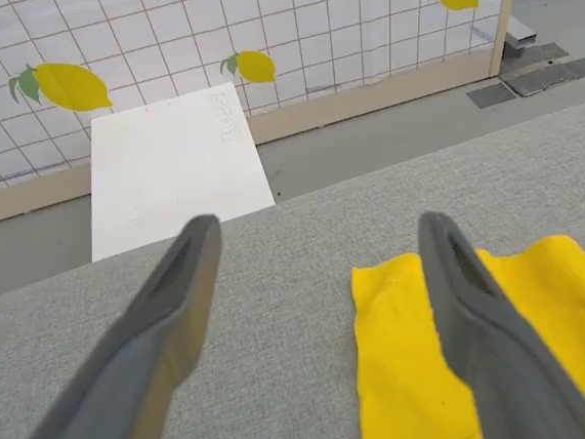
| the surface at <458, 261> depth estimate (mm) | 99 |
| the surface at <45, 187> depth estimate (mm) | 814 |
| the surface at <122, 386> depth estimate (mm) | 70 |
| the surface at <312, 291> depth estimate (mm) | 262 |
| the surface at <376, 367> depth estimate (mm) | 224 |
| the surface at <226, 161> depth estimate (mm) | 653 |
